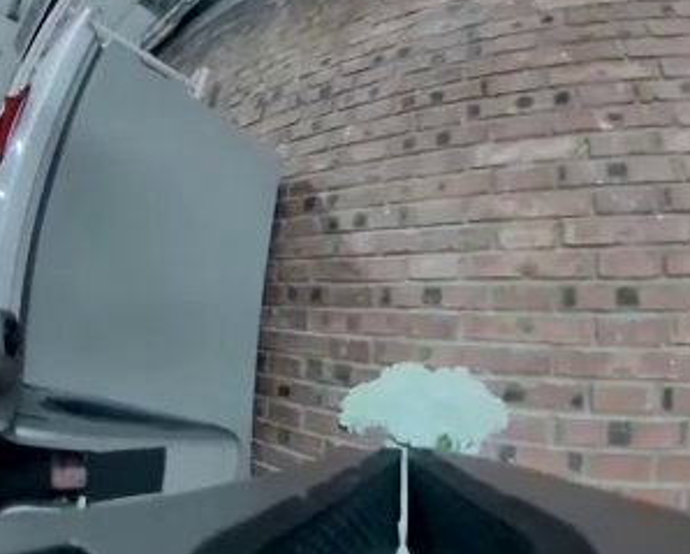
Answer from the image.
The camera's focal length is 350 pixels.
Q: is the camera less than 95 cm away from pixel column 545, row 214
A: Yes.
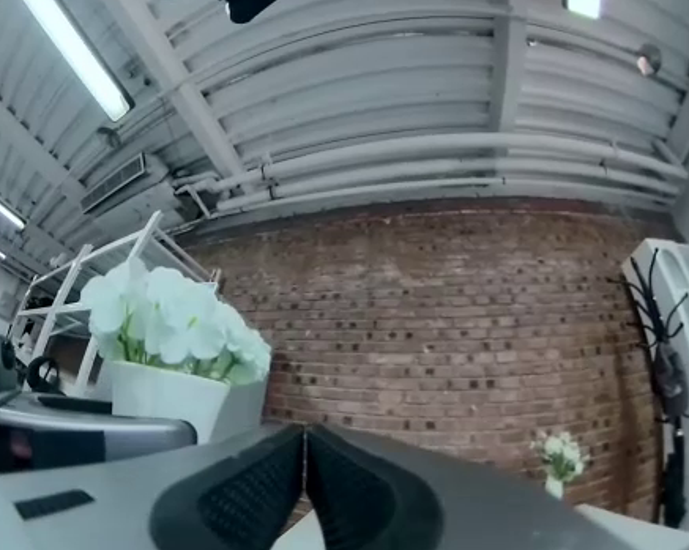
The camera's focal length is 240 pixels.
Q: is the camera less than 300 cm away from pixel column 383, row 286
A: Yes.
